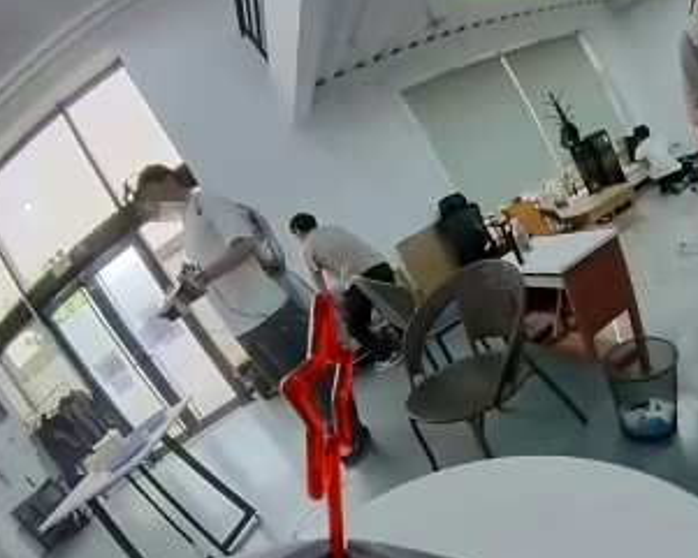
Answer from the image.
### What's the spatial distance between pixel (x=309, y=89) and pixel (x=631, y=253)?
(a) 3.24 m
(b) 1.98 m
a

### How far is pixel (x=351, y=151) away from pixel (x=497, y=135)?
(a) 1.26 m
(b) 1.92 m
b

### What's the distance to pixel (x=147, y=292) from the camera position?
(a) 2.03 m
(b) 1.07 m
(c) 3.85 m
c

### Pixel (x=52, y=272) vs pixel (x=372, y=524): is the first one farther from the camera?
(a) No
(b) Yes
b

### Let me know the depth of pixel (x=497, y=135).
(a) 2.41 m
(b) 4.33 m
b

